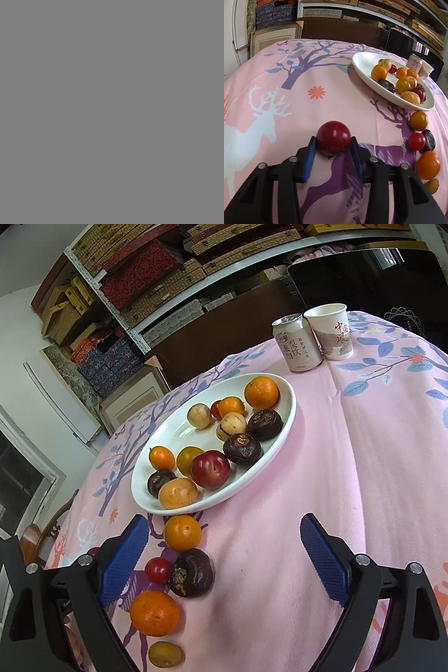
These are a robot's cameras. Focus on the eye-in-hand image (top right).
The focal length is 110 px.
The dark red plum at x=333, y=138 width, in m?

0.036

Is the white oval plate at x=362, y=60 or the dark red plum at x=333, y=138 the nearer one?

dark red plum

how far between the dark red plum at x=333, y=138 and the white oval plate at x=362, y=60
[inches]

10.0

